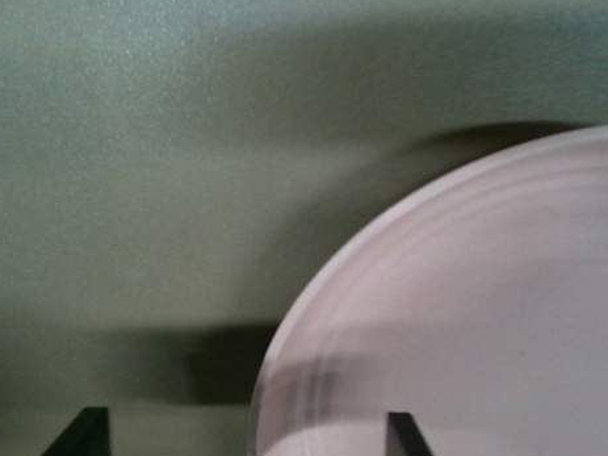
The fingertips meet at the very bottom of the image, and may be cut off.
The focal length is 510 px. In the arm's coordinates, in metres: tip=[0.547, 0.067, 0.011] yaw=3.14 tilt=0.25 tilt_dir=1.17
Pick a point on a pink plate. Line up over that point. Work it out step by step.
Pink plate: pixel (514, 306)
Where the gripper would land: (248, 438)
Error right in the image ≈ 0.082 m
Error up in the image ≈ 0.043 m
Image right, in the arm's axes = (cos(yaw), sin(yaw)) = (cos(3.14), sin(3.14)) = (-1.000, 0.002)
Image up, in the arm's axes = (-sin(yaw), cos(yaw)) = (-0.002, -1.000)
Move = error right × image right + error up × image up = 0.082 × (-1.000, 0.002) + 0.043 × (-0.002, -1.000) = (-0.082, -0.043) m
Goal = tip + move = (0.547, 0.067) + (-0.082, -0.043) = (0.465, 0.024) m
Distance to move = √((-0.082)² + (-0.043)²) = 0.093 m
Already lined up (within 0.02 m)? 0.093 ≥ 0.02, so no
